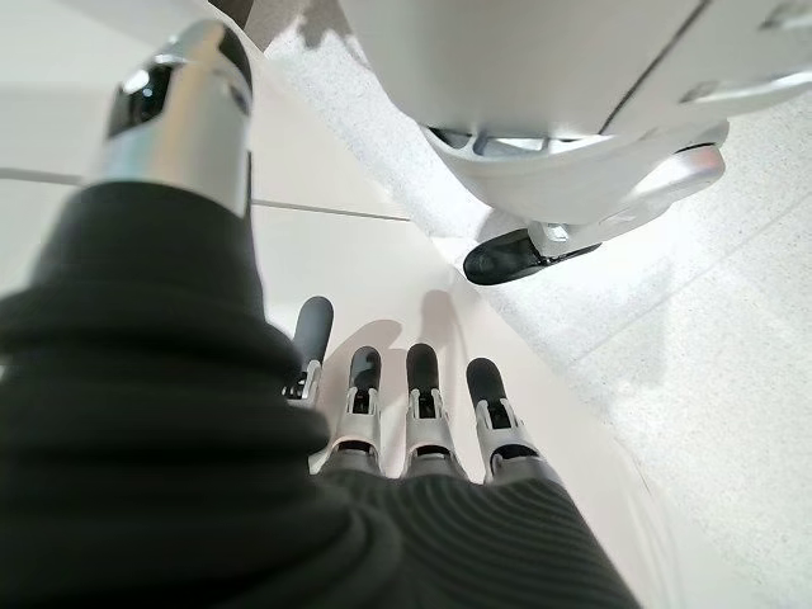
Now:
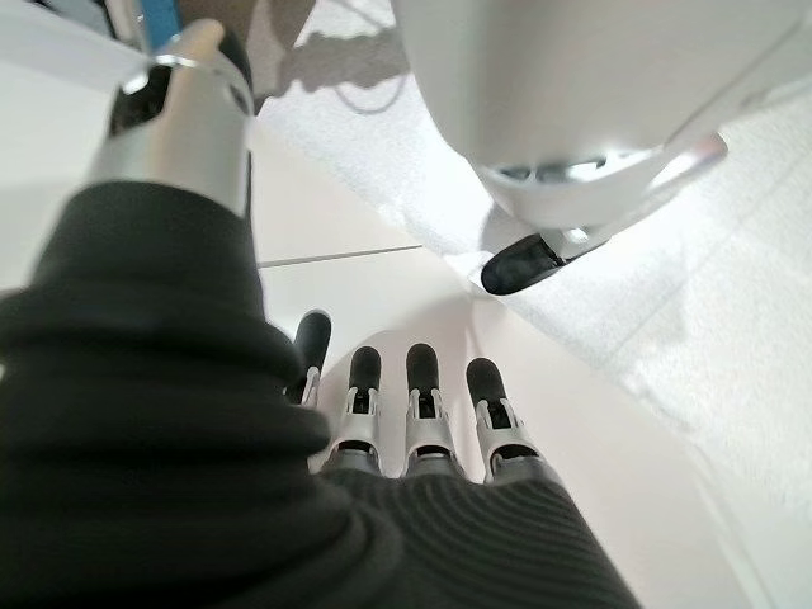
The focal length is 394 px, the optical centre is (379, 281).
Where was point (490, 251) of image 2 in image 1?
[478, 240]
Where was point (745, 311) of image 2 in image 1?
[711, 342]
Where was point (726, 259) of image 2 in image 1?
[704, 288]
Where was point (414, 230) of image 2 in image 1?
[406, 203]
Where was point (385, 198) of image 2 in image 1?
[382, 165]
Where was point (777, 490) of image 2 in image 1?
[703, 516]
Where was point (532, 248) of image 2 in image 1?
[519, 242]
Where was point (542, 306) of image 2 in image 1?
[517, 302]
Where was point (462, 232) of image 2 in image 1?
[453, 214]
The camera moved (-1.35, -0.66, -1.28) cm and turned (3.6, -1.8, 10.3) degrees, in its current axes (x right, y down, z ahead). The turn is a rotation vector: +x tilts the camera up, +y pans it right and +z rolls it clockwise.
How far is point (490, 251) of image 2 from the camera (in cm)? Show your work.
In image 1: (478, 240)
Lens distortion: small
With the camera's turn undone = (478, 240) rotated by (-3.6, 1.8, -10.3) degrees = (484, 246)
Parallax in x = 484 − 490 = -6 px, too small to triangulate
Depth by eye ≈ 56.0 cm
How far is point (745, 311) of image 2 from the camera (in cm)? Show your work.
In image 1: (711, 342)
Lens distortion: too large to triangulate
Depth by eye ≈ 51.0 cm
